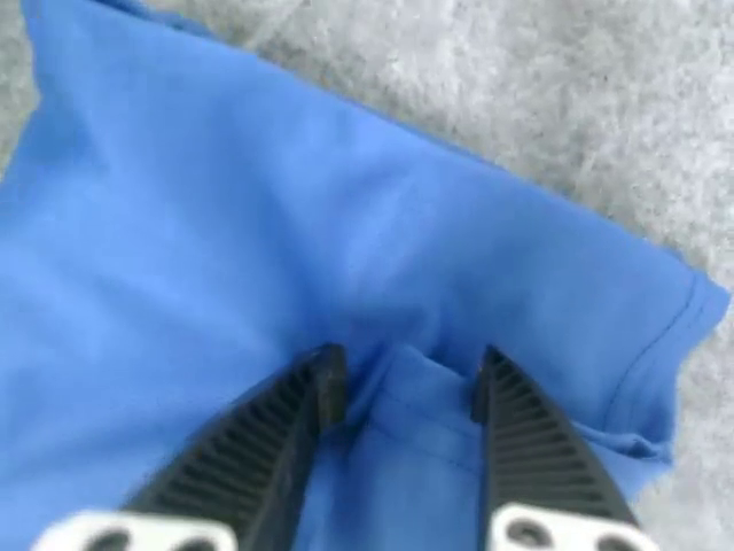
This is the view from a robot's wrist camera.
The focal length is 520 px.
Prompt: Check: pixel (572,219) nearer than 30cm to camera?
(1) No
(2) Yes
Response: 2

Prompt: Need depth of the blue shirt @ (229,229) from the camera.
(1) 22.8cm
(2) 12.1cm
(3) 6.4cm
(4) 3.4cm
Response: 2

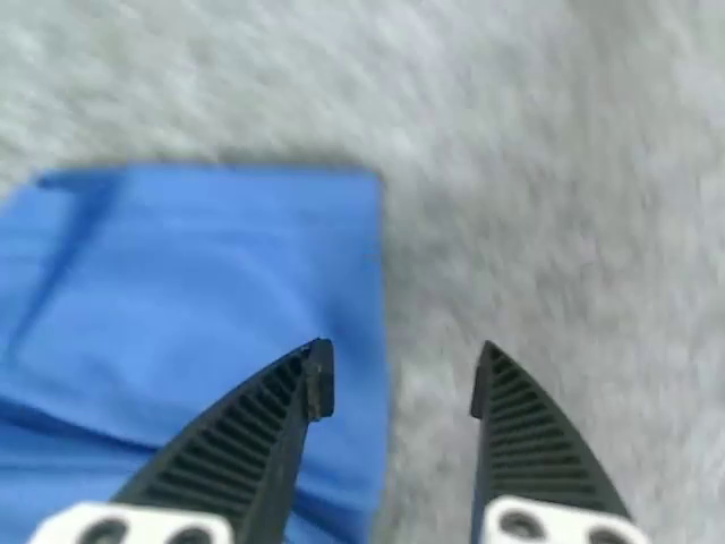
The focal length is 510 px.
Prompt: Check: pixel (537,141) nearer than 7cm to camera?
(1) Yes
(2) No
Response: 2

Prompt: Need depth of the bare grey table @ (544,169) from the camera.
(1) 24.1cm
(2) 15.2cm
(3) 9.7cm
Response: 2

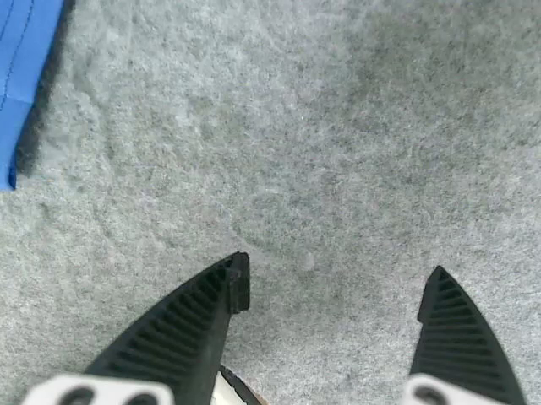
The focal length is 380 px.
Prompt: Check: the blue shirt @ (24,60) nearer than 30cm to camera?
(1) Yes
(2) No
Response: 1

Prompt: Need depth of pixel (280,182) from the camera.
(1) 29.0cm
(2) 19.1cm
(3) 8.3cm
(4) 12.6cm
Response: 2

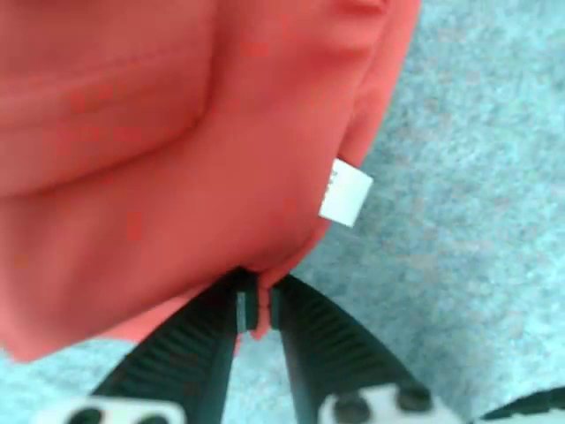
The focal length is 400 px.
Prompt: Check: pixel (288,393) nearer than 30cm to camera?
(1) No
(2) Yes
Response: 2

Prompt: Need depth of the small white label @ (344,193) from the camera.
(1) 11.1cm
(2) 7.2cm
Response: 1

